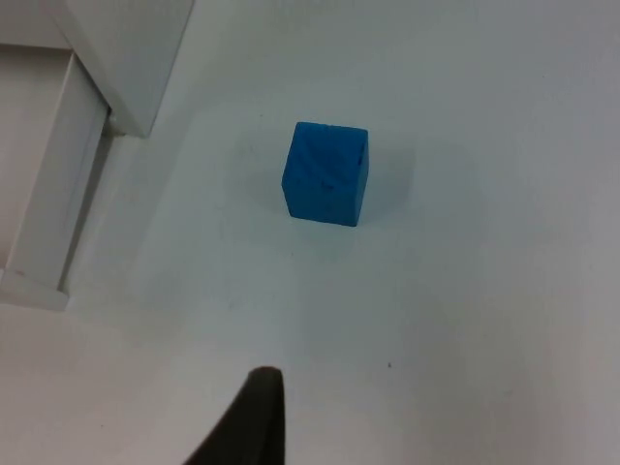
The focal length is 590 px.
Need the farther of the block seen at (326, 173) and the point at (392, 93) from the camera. The point at (392, 93) is further away.
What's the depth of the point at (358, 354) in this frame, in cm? The depth is 38.3 centimetres.
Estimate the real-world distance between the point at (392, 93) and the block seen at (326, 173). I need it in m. My estimate is 0.127 metres.
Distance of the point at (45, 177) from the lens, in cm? Approximately 37.6 centimetres.
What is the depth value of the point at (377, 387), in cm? About 37.3 centimetres.
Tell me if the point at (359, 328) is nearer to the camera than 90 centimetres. yes
